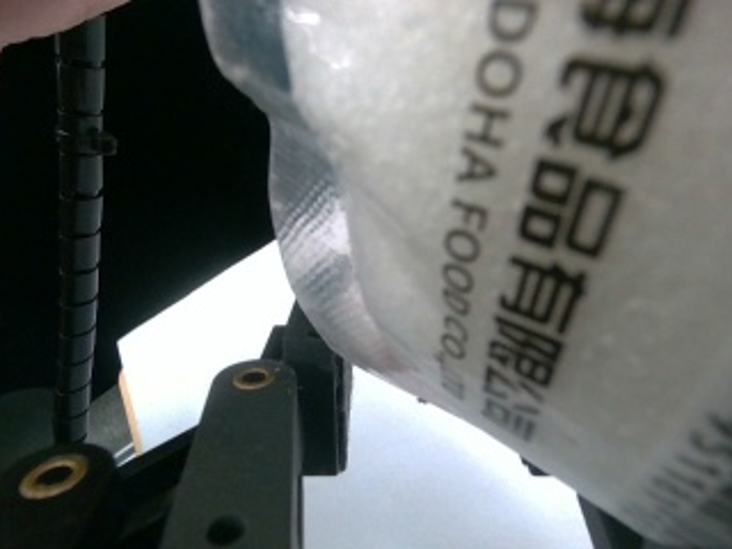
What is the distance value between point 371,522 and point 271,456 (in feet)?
0.610

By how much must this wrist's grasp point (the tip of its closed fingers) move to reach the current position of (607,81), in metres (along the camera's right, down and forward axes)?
(0.006, -0.020, -0.077)

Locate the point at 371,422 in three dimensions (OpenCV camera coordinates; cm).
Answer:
(0.3, 7.8, 26.4)

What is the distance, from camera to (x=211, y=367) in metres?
0.339

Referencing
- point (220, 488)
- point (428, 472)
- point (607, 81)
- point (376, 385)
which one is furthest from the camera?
point (376, 385)

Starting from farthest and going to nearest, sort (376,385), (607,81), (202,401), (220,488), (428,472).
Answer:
(202,401) → (376,385) → (428,472) → (220,488) → (607,81)

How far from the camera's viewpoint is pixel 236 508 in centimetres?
5.7

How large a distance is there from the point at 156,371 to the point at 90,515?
321 mm

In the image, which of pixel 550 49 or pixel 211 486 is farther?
pixel 211 486

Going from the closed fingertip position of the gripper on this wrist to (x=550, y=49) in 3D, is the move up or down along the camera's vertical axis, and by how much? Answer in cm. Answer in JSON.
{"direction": "up", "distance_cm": 2.3}

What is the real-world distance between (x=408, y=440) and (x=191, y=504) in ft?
0.670

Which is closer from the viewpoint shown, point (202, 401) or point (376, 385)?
point (376, 385)

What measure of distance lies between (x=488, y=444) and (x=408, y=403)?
49mm

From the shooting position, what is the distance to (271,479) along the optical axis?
0.061 meters

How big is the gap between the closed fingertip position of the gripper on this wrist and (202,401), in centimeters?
25.0

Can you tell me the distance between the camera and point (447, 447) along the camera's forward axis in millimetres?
239

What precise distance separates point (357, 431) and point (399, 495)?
0.043 m

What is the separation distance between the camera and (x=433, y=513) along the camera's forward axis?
219 mm

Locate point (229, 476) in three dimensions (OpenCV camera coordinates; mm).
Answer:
(-17, 25, 61)

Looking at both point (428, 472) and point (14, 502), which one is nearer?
point (14, 502)

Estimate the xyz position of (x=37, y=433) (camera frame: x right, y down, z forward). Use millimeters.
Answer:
(-161, 78, 247)

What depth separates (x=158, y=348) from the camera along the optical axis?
0.373 metres

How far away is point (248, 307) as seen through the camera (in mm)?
369

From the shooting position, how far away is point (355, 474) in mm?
246

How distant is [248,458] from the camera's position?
64 mm

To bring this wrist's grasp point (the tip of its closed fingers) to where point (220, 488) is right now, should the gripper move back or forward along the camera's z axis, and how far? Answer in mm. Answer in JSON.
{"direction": "back", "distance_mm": 52}

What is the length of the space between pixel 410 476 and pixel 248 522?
0.639 ft
